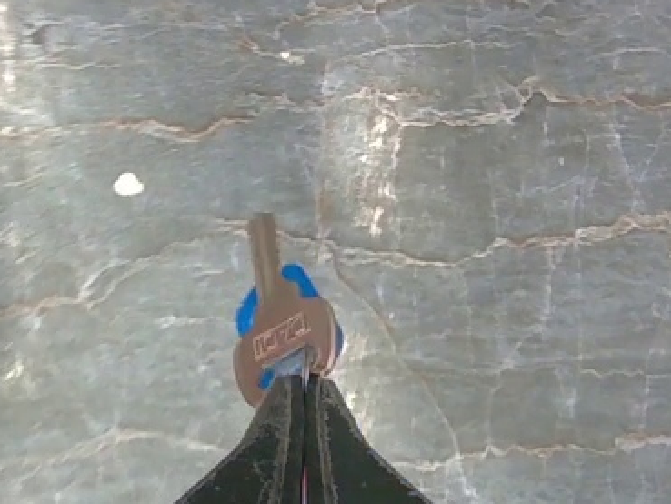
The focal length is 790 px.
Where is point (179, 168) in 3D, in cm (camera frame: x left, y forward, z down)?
(4.2, 21.3, -2.2)

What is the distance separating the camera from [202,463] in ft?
0.78

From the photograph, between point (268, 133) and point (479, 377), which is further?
point (479, 377)

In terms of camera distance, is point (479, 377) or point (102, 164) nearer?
point (102, 164)

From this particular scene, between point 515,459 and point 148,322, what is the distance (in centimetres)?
12.2

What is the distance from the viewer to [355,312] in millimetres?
228

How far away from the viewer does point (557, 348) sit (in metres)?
0.24

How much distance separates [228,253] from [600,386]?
0.12 meters

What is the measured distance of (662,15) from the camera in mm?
212

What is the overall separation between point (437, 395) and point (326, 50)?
0.349 ft

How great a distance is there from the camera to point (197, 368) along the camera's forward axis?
0.23 meters

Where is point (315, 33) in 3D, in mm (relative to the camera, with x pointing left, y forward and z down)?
(5, 207, -56)

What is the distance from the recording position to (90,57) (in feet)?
0.67

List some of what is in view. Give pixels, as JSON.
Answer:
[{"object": "blue-headed key", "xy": [282, 344]}]

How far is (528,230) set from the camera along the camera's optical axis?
225 millimetres

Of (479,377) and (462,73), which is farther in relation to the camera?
(479,377)

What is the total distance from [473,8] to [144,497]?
173mm

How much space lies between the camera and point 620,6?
211 mm
